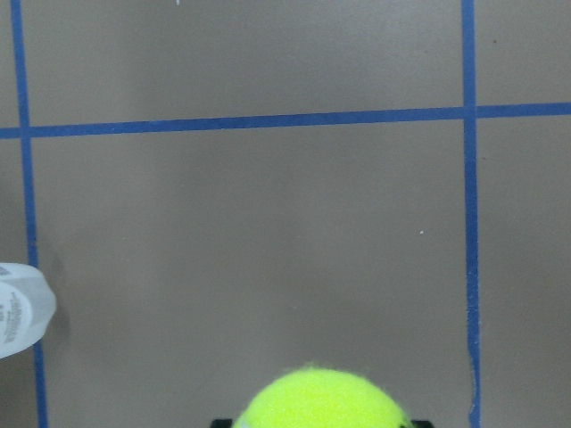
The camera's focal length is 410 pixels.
<question>Is the separation between the spot located at (x=321, y=399) and the camera under 20 cm? Yes or no?</question>
<answer>Yes.</answer>
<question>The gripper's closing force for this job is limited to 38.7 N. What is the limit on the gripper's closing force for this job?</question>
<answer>The closing force is limited to 38.7 N.</answer>
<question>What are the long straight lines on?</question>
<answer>On the grey surface</answer>
<question>what is distance of the spot located at (x=18, y=308) to the camera
Give it in cm. Roughly is fine. Digits only.</question>
<answer>31</answer>
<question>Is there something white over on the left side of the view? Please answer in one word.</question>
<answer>Yes</answer>
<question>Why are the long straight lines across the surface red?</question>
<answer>The lines are actually blue, not red.</answer>
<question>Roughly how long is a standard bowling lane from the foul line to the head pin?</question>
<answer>About 60 feet (18 metres)</answer>
